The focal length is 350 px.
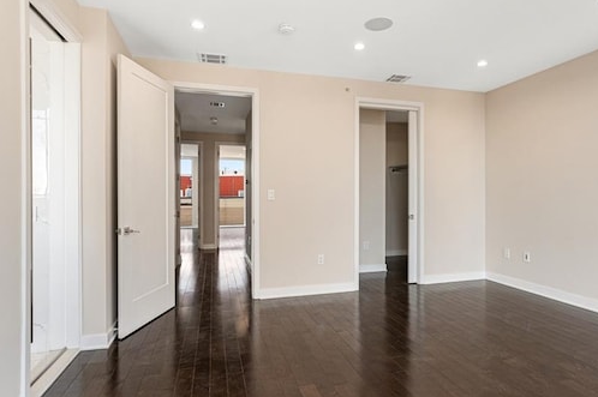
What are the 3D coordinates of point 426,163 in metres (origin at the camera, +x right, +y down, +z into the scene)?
(1.80, -0.49, 4.73)

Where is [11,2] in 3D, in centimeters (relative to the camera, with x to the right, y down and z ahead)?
(-151, -103, 194)

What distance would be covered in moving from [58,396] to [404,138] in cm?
640

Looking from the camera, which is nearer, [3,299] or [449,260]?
[3,299]

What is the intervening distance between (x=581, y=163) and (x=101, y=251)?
15.7ft

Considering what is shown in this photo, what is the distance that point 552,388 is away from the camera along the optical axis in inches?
82.7

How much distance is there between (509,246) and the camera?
454 centimetres

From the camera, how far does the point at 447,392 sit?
2.11m

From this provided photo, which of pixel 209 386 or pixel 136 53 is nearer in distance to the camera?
pixel 209 386

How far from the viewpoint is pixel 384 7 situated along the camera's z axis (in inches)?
107

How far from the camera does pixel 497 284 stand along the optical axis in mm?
4580

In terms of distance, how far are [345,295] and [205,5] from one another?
11.0 ft

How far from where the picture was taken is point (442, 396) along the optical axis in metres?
2.07

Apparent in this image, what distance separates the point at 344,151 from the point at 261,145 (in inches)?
41.7

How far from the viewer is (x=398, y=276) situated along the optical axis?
5174mm

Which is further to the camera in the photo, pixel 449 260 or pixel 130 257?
pixel 449 260

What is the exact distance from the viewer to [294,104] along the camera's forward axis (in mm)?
4286

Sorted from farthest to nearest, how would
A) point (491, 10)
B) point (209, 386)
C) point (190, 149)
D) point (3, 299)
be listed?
point (190, 149) > point (491, 10) > point (209, 386) > point (3, 299)

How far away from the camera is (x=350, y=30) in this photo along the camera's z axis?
3.13m

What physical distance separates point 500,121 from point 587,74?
4.10 feet

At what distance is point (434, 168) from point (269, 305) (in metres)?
2.88

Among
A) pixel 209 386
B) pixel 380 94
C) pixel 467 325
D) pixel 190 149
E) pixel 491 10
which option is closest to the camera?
pixel 209 386

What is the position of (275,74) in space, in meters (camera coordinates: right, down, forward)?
(-0.27, -1.51, 4.23)
